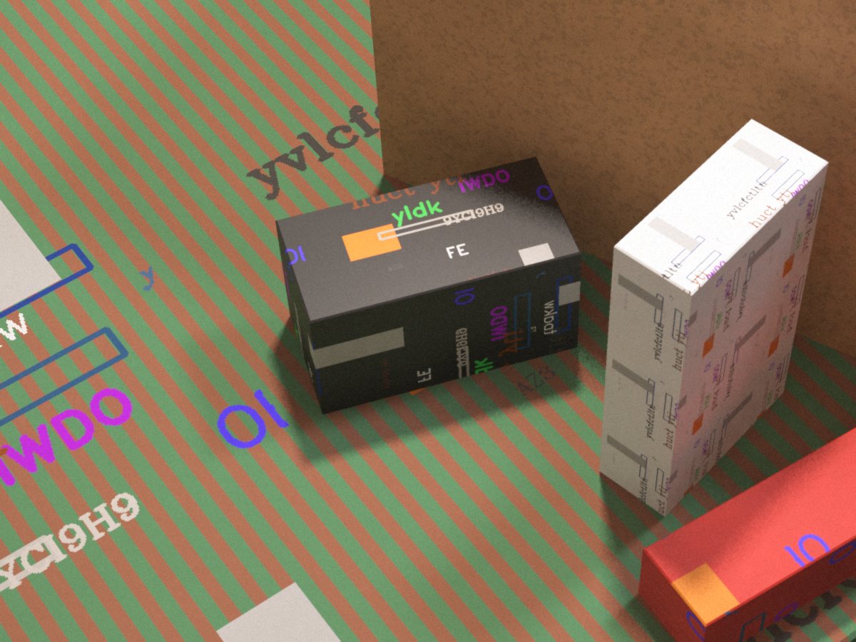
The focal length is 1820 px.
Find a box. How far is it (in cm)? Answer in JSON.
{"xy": [431, 283], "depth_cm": 81.2}
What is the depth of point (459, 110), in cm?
88.3
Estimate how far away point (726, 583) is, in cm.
75.1
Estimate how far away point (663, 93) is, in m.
0.80
